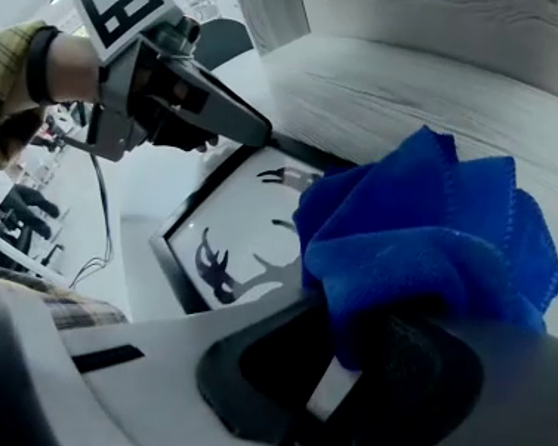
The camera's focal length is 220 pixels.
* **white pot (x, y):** Not visible
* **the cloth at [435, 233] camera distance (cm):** 7.7
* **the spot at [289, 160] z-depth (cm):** 18.6
